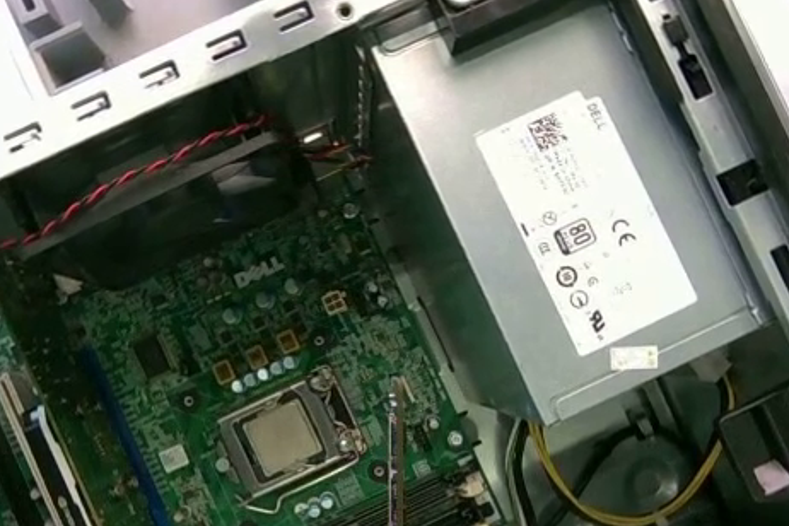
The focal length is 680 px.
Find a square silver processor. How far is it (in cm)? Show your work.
Position in the image: (296, 436)
Opposite edges: (231, 469), (349, 410)
Apparent size = sqrt((349 - 231)**2 + (469 - 410)**2) = 132 px
Actual size ~ 6.8 cm
Depth = focal length * actual size / apparent size = 680 * 6.8 / 132 = 35.0 cm
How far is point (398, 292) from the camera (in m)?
0.36
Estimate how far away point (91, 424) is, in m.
0.31
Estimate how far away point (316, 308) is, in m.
0.36
